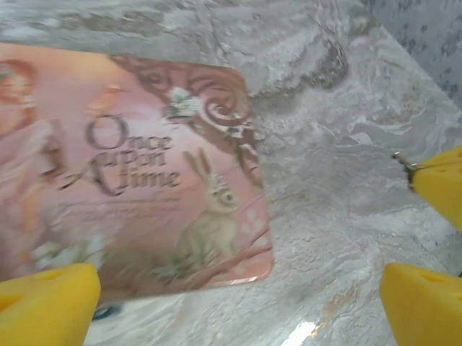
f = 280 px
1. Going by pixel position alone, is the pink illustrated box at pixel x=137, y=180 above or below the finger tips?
above
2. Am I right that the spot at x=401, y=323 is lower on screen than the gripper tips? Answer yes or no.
yes
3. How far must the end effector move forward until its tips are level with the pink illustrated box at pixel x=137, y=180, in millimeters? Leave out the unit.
96
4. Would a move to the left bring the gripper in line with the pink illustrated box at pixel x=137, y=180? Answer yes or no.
yes
